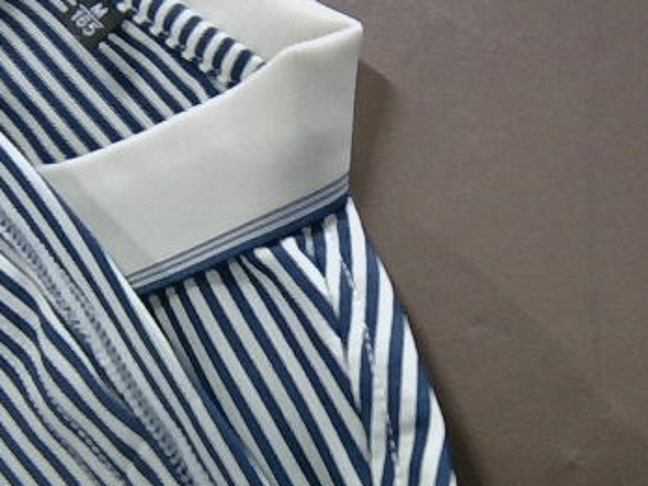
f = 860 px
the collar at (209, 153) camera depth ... 21.2cm.
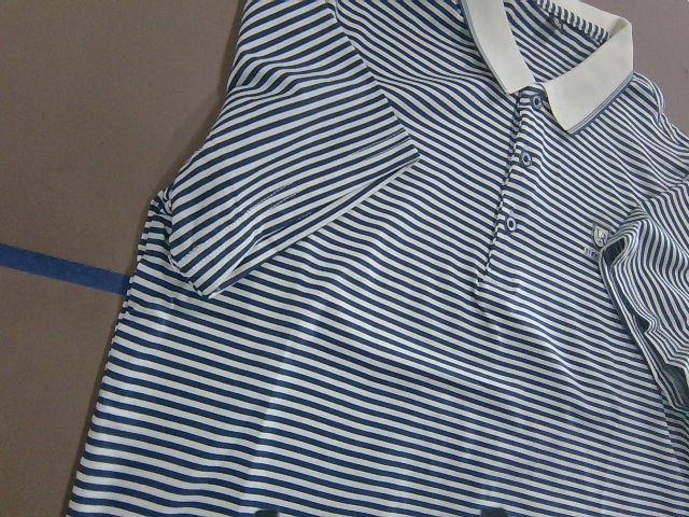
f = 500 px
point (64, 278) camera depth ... 23.9cm.
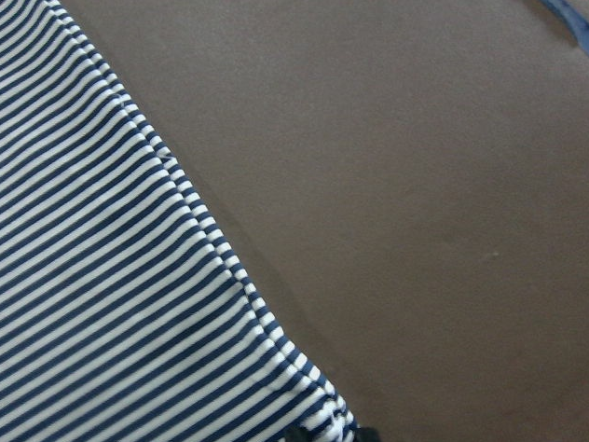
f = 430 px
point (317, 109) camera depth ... 18.1cm.
